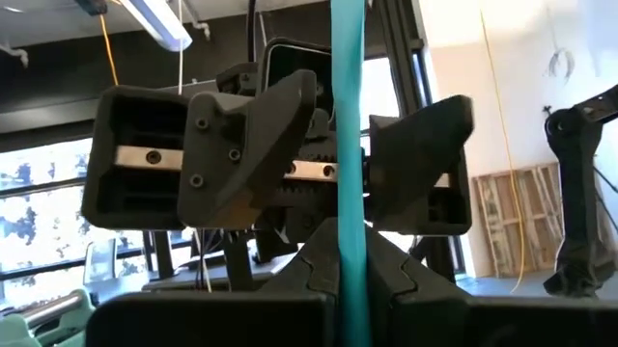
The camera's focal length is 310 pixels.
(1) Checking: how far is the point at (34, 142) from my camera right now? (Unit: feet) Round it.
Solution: 10 ft.
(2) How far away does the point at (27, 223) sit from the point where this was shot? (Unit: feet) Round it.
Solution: 10 ft.
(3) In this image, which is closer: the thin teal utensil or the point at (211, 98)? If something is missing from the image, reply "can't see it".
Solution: The thin teal utensil.
